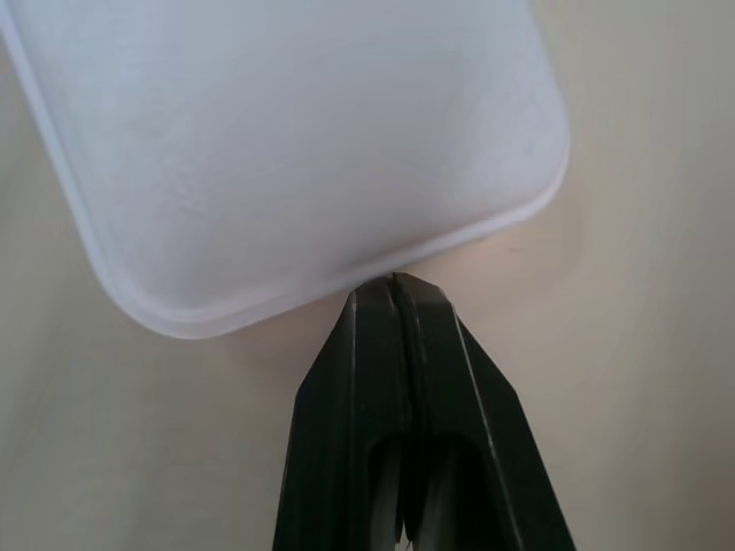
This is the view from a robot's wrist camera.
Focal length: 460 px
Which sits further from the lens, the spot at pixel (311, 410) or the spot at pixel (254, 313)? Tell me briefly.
the spot at pixel (254, 313)
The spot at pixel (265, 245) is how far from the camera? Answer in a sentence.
I'd estimate 9.1 cm.
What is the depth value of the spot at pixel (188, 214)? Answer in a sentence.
That's 9.2 cm.
